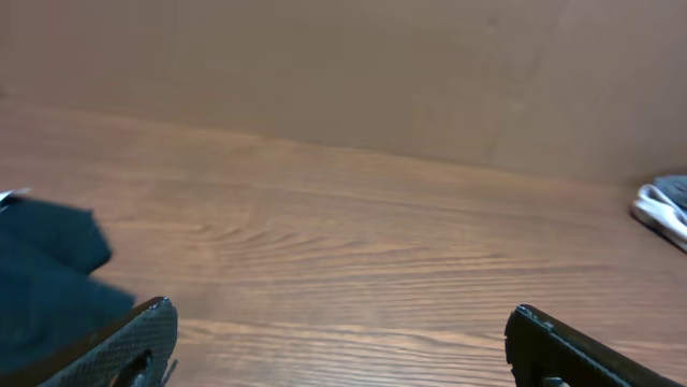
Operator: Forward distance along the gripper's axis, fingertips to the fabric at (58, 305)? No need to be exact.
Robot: 10 centimeters.
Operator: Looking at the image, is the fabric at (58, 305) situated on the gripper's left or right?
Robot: Left.
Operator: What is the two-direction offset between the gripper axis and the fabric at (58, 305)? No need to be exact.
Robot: Left by 19 centimeters, down by 10 centimeters.
